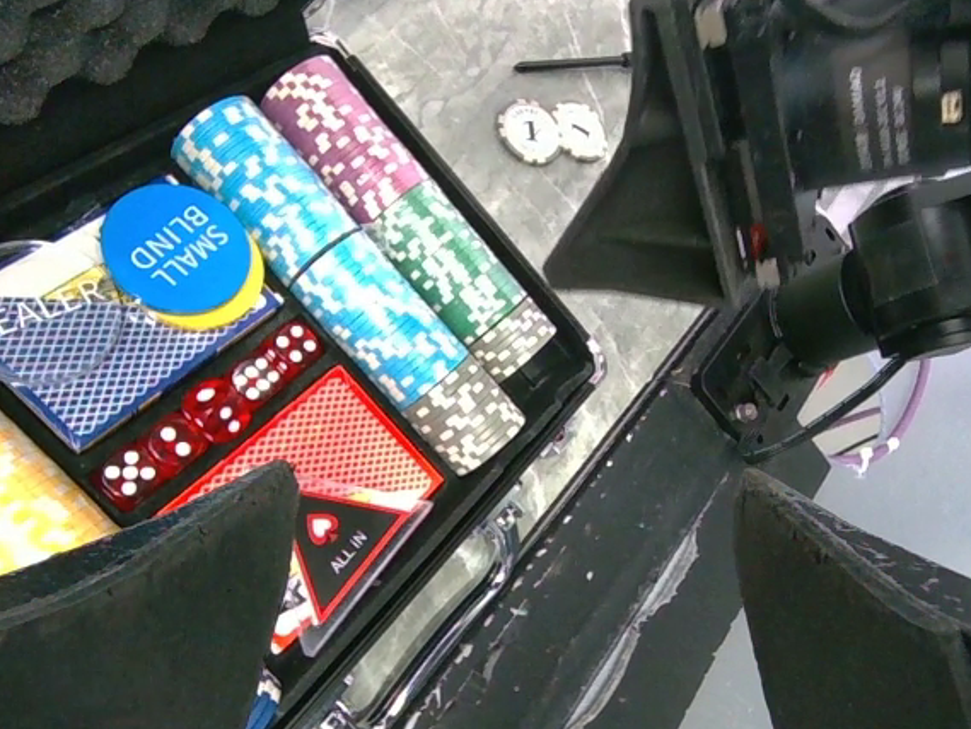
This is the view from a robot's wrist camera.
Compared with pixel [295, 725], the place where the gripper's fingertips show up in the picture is higher.
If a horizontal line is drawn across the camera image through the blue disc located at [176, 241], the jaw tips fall below it.
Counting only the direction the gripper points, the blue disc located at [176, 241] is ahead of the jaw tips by 5.1 in.
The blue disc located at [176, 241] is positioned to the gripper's left.
